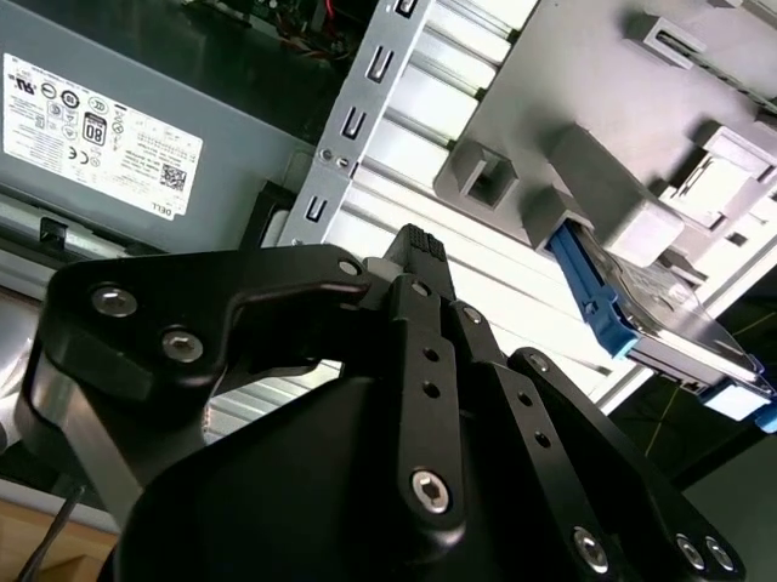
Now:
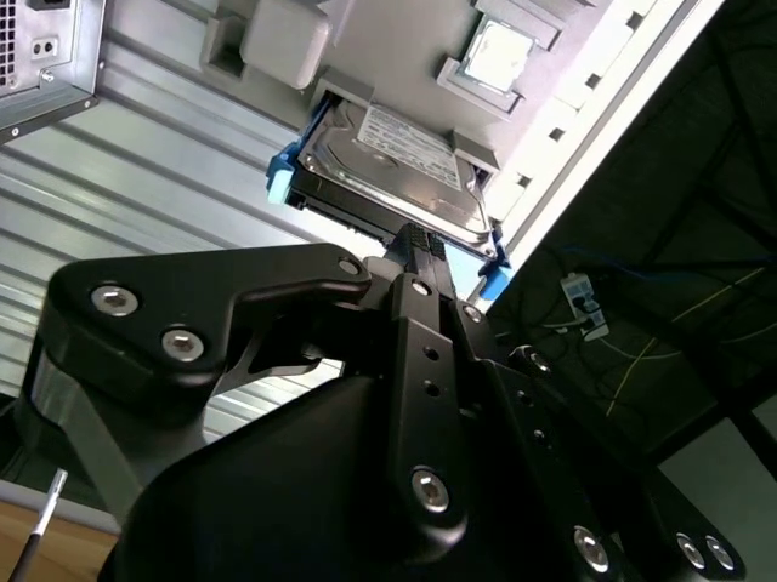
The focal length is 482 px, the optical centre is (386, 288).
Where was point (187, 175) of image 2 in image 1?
hidden
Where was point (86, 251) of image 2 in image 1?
hidden
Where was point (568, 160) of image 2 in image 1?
[746, 263]
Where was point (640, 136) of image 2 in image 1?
hidden
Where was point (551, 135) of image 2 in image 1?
[733, 240]
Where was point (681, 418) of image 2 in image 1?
[720, 437]
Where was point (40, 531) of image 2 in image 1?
hidden
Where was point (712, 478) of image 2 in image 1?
[752, 497]
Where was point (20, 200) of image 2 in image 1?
hidden
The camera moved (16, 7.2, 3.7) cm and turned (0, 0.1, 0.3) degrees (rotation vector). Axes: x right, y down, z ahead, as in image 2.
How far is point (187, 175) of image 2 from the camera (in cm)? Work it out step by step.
Match in image 1: hidden, so can't triangulate
Depth ≈ 37.2 cm
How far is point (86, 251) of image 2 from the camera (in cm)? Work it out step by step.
Match in image 1: hidden, so can't triangulate
Depth ≈ 41.5 cm
